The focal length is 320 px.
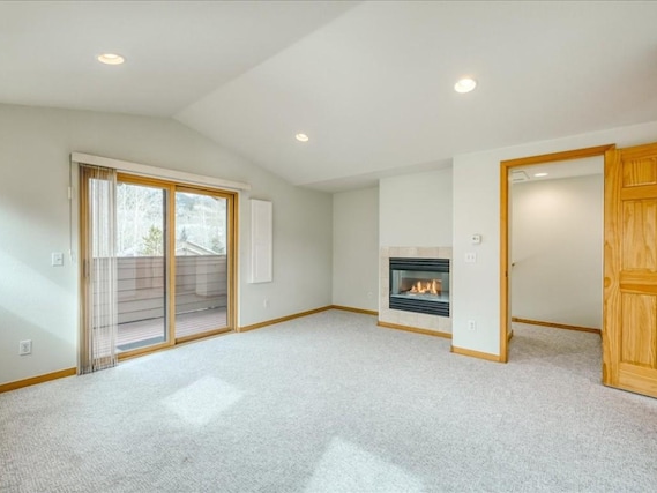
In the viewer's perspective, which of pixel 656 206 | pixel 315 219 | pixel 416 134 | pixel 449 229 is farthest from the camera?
pixel 315 219

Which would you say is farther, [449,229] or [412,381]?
[449,229]

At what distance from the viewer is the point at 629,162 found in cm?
284

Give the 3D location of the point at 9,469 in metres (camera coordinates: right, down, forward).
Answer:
(-1.81, 1.26, 1.82)

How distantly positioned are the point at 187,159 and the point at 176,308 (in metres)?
1.93

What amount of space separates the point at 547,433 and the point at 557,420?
0.24 meters

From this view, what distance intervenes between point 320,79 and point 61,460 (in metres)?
3.32

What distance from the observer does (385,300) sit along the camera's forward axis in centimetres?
510

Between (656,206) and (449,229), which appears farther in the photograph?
(449,229)

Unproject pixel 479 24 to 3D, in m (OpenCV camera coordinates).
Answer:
(1.01, -1.48, 2.16)

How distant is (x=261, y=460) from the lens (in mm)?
1897

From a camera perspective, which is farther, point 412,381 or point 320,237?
point 320,237

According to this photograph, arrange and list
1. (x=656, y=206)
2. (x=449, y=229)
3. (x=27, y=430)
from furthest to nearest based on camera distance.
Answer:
(x=449, y=229), (x=656, y=206), (x=27, y=430)

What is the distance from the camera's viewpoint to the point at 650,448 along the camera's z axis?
2008mm

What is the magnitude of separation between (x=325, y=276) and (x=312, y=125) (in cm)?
323

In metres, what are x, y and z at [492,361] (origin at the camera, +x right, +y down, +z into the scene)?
(1.80, 1.27, 3.55)

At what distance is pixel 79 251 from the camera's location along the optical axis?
3230 millimetres

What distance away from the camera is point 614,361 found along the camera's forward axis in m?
2.90

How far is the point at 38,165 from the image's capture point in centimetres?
300

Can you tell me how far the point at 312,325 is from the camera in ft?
16.9

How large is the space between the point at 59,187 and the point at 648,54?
4.92 metres

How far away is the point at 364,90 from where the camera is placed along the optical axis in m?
3.00

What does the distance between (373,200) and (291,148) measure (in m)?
2.08
